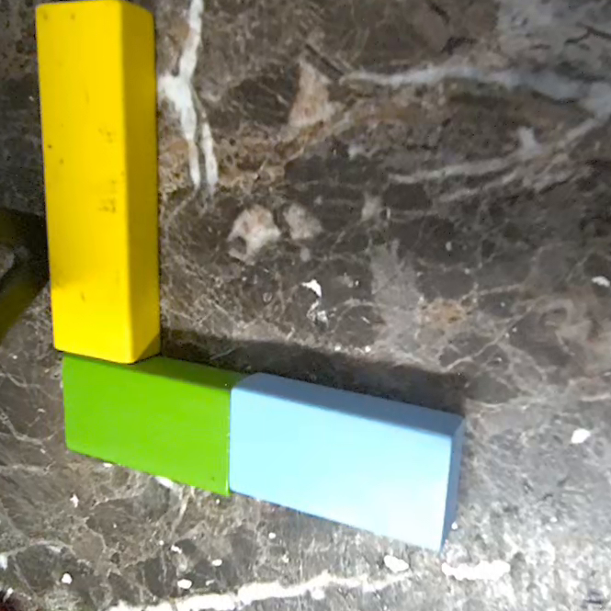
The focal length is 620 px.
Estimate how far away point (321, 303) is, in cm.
16.5
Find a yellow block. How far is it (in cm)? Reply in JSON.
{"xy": [98, 35], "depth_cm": 16.1}
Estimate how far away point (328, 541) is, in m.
0.178
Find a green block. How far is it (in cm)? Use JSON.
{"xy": [147, 414], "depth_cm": 17.6}
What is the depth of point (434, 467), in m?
0.144
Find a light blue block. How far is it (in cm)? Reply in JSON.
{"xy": [344, 457], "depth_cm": 15.3}
